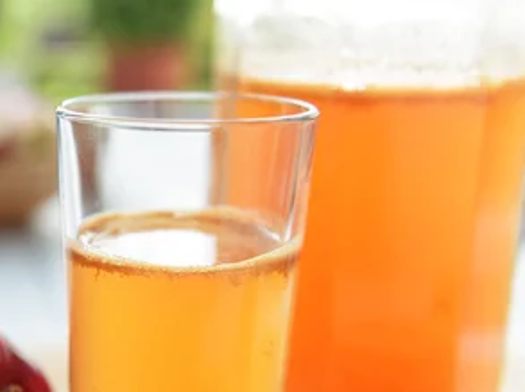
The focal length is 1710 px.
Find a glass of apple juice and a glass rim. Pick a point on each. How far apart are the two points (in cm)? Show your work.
Glass of apple juice: at (180, 317), depth ~ 47.8 cm
Glass rim: at (181, 122), depth ~ 46.2 cm
Difference in the image plane ~ 5.3 cm
Depth difference = 47.8 - 46.2 = 1.6 cm
Distance = sqrt(difference in the image plane**2 + depth difference**2) = sqrt(5.3**2 + 1.6**2) = 5.5 cm
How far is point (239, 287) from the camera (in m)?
0.479
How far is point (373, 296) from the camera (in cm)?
56.0
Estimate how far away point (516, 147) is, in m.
0.558
